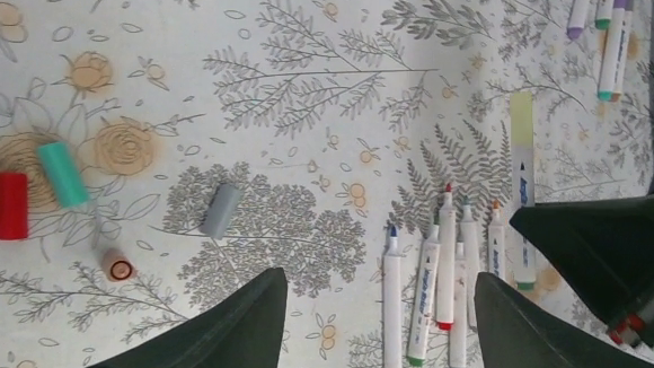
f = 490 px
Determine if the end effector, advanced 20 cm along its pointing direction, would still be short of the white-barrelled pen at (392, 349). (Y/N) Answer: N
